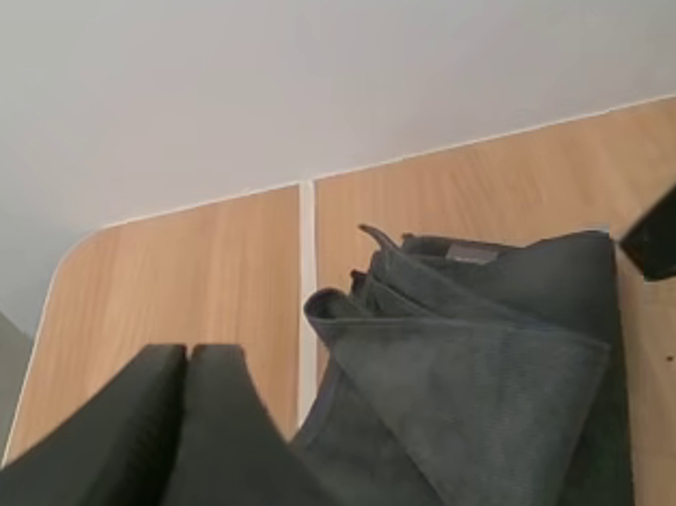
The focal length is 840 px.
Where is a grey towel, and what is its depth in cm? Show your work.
Position in the image: (468, 420)
Opposite edges: (302, 429), (627, 438)
Apparent size = √((627 − 302)² + (438 − 429)²) = 325 px
Physical size ≈ 17.9 cm
Depth = focal length × physical size ÷ apparent size = 840 × 17.9 ÷ 325 = 46.3 cm
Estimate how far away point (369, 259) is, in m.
0.571
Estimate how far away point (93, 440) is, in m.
0.088
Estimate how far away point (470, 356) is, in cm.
45.6
